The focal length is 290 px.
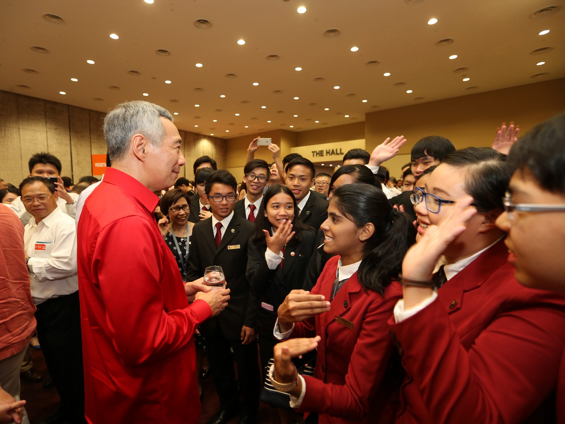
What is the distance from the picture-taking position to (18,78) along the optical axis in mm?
8272

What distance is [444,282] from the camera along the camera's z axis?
3.99 feet

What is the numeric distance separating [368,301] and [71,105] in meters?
13.8

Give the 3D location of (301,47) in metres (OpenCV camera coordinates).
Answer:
(0.44, -3.94, 7.03)

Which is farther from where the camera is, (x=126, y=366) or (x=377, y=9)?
(x=377, y=9)

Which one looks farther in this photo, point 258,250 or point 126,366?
point 258,250

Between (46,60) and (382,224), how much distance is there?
372 inches

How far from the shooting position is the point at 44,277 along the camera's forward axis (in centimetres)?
230

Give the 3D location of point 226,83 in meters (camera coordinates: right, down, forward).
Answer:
(-1.78, -4.06, 9.20)

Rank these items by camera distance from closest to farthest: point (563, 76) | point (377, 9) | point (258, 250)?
point (258, 250) → point (377, 9) → point (563, 76)

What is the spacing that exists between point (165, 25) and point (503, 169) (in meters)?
6.81

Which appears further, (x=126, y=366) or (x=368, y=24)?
(x=368, y=24)

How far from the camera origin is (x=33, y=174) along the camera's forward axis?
4060 mm

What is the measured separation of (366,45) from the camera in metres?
6.98

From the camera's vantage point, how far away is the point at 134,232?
112cm

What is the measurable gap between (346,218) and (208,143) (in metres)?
16.6

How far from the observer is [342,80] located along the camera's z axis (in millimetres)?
9179

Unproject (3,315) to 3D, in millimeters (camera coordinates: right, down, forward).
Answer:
(-1870, 696, 1903)

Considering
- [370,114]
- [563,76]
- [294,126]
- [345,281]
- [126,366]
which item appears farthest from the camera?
[294,126]

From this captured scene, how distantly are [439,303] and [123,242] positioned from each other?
3.51ft

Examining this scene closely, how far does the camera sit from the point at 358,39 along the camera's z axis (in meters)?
6.74

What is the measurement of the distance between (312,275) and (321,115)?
40.3 ft

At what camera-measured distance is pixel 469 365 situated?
78cm
